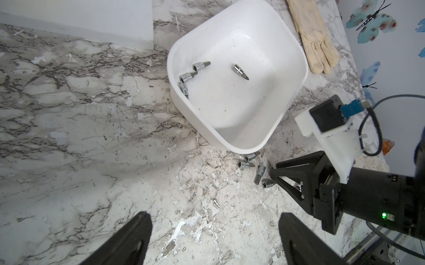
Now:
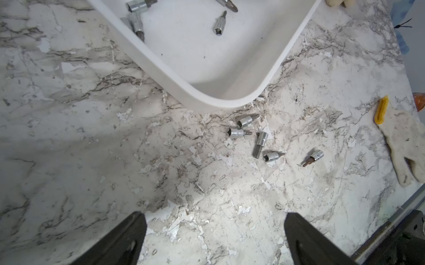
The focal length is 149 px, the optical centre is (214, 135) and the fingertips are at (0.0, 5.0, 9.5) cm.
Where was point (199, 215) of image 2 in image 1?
[216, 224]
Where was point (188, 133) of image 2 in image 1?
[211, 163]
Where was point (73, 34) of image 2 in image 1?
[145, 94]
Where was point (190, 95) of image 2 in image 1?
[216, 139]
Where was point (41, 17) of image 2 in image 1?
[129, 84]
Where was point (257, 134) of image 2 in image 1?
[258, 167]
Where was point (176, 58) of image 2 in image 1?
[207, 111]
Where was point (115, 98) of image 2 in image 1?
[167, 137]
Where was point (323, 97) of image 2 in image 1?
[307, 140]
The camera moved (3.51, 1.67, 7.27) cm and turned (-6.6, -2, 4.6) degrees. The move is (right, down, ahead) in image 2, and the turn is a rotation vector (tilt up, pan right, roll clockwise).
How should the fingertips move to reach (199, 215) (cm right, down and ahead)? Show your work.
Same point in image 1: (216, 224)
Lens distortion: small
Corrected for the turn = (216, 224) rotated by (6.6, 2, -4.6) degrees = (227, 202)
Shift in x = 227 - 199 = 28 px
Pixels from centre = 227 - 214 = 13 px
Depth = (focal length * move right - pixels from centre * move ahead) / shift = (149 * 3.51 - 13 * 7.27) / 28 = (522.99 - 94.51) / 28 = 428.48 / 28 = 15.3 cm
Right of the camera ≈ -1.5 cm
Down from the camera ≈ 7.7 cm
Offset = (right, down, depth) - fingertips = (-1.5, 7.7, 15.3) - (0.0, 5.0, 9.5) = (-1.5, 2.7, 5.8) cm
Would the fingertips close on that exact spot? no
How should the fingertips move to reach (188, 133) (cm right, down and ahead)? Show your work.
Same point in image 1: (211, 163)
Lens distortion: small
Corrected for the turn = (211, 163) rotated by (6.6, 2, -4.6) degrees = (218, 145)
Shift in x = 218 - 188 = 30 px
Pixels from centre = 218 - 214 = 4 px
Depth = (focal length * move right - pixels from centre * move ahead) / shift = (149 * 3.51 - 4 * 7.27) / 30 = (522.99 - 29.08) / 30 = 493.91 / 30 = 16.5 cm
Right of the camera = (x - centre x) * depth / focal length = (188 - 214) * 16.5 / 149 = -2.9 cm
Down from the camera = (y - centre y) * depth / focal length = (133 - 135) * 16.5 / 149 = -0.2 cm
Offset = (right, down, depth) - fingertips = (-2.9, -0.2, 16.5) - (0.0, 5.0, 9.5) = (-2.9, -5.2, 7.0) cm
Would the fingertips close on that exact spot? no
